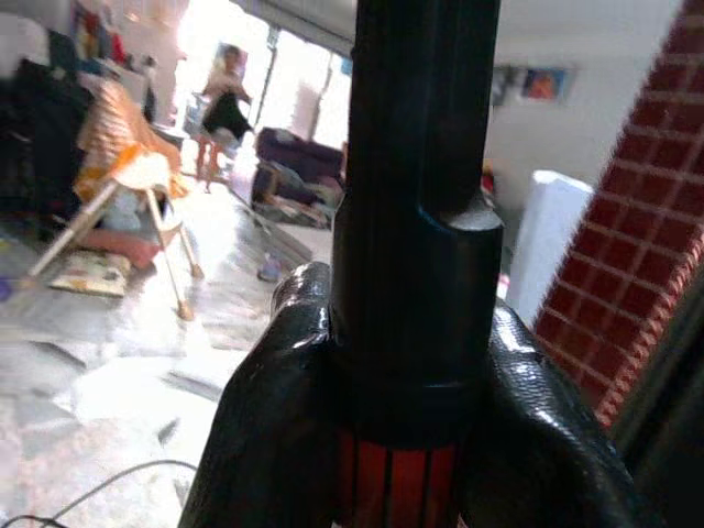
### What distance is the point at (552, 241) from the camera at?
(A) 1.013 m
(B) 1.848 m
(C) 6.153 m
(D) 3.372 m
(A)

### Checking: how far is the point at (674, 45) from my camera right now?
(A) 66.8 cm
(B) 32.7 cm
(A)

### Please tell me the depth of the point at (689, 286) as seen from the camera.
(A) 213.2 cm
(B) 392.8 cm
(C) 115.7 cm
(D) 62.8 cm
(D)

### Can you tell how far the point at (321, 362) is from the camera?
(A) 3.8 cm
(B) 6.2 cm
(B)

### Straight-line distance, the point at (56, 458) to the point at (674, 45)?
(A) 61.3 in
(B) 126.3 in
(A)

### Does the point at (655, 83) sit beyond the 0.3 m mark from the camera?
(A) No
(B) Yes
(B)

